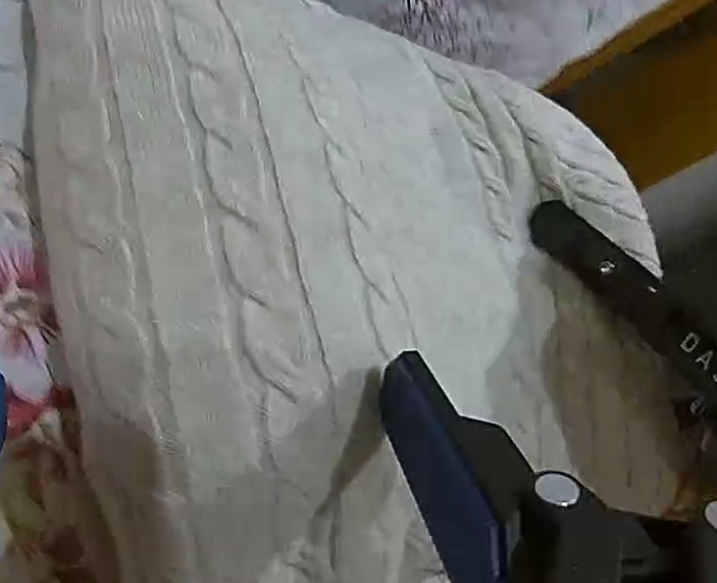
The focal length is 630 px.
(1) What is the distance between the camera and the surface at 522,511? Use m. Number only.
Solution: 0.080
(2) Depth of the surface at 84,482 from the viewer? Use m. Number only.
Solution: 0.137
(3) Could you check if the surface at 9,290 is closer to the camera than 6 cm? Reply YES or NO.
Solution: NO.
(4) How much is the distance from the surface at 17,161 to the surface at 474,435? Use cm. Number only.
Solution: 12.7
